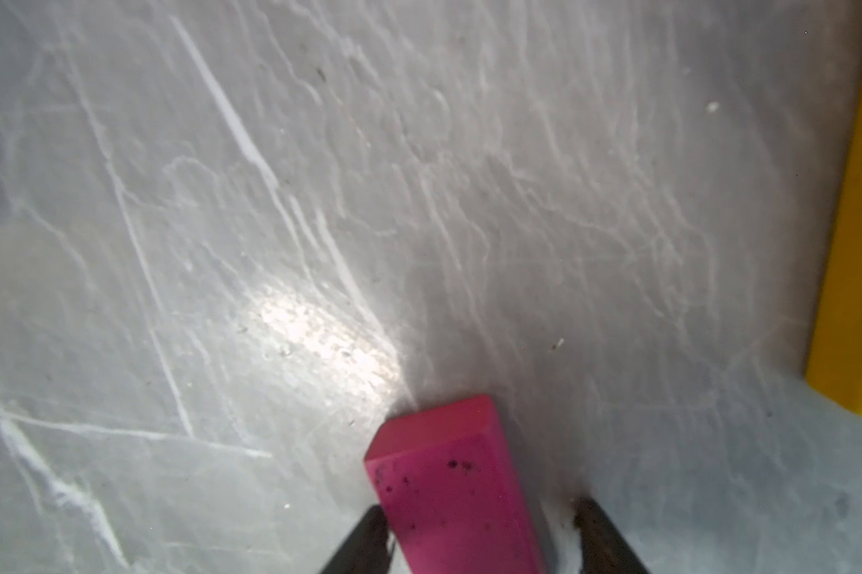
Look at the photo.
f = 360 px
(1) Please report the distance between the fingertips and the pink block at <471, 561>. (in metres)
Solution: 0.014 m
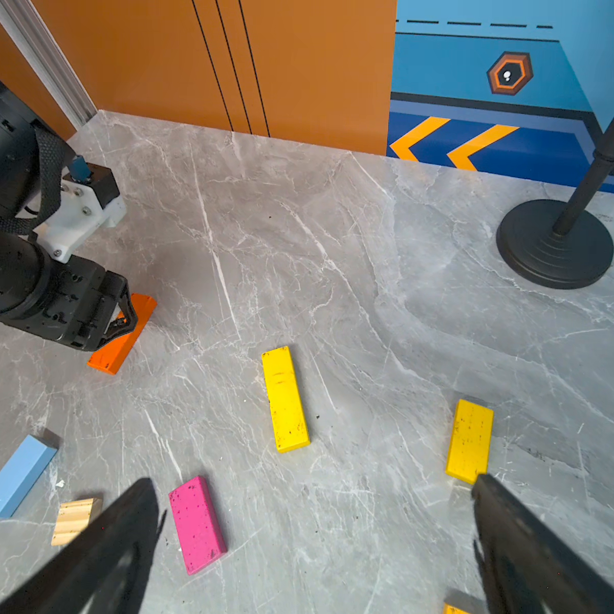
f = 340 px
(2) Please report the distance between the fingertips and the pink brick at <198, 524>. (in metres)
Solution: 0.240 m
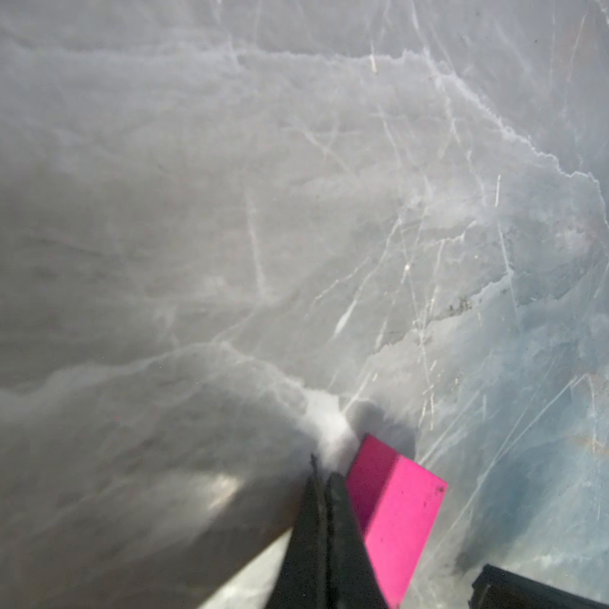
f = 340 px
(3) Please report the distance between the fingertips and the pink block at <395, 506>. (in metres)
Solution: 0.021 m
